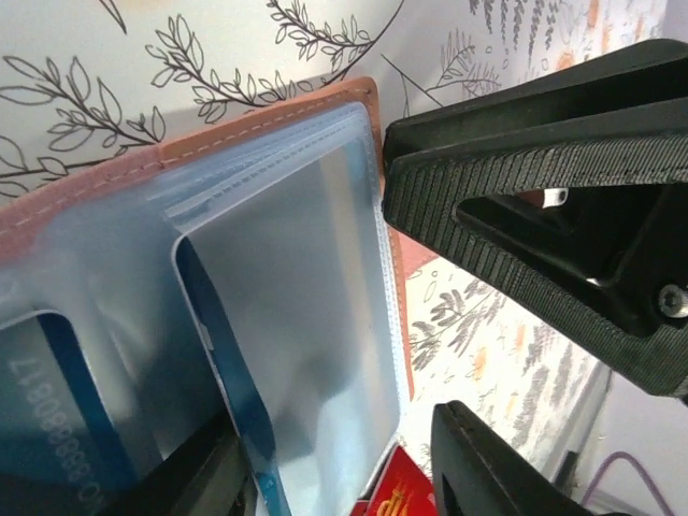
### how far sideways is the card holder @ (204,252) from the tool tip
Close to 0.9 in left.

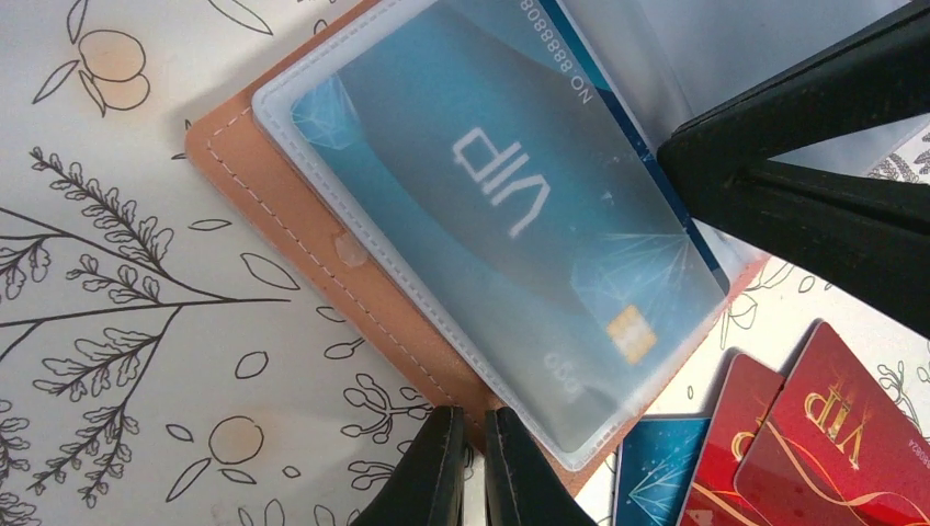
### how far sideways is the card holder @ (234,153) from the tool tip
Close to 1.6 in left.

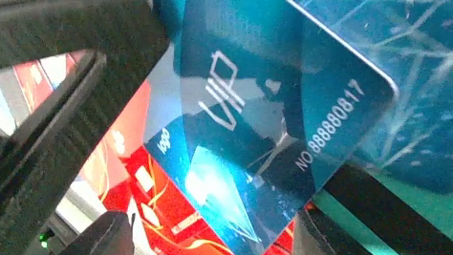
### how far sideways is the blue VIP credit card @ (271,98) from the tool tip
Close to 0.4 in right.

